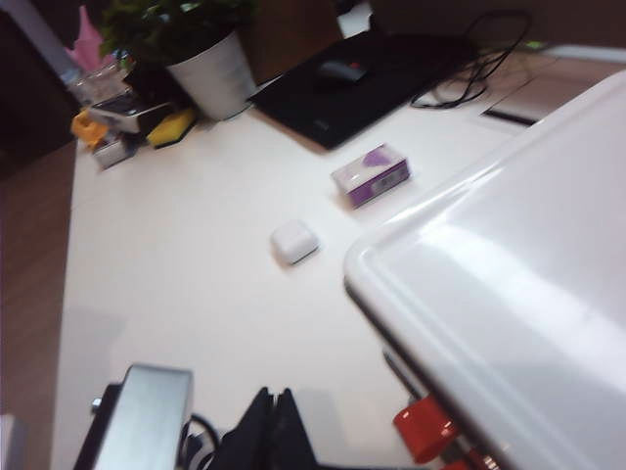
Query: what is distance between the purple-labelled box at (381, 168) and the potted plant at (190, 38)
Use inches. Tell me briefly.
Result: ~20.9 inches
Query: What's the end-to-end length of the purple-labelled box at (381, 168)? Use inches. Answer in a sentence.
Result: It's about 2.9 inches long.
Query: How far from the camera would you say the purple-labelled box at (381, 168) is? Use inches. Answer in a sentence.
Result: I'd say 18.5 inches.
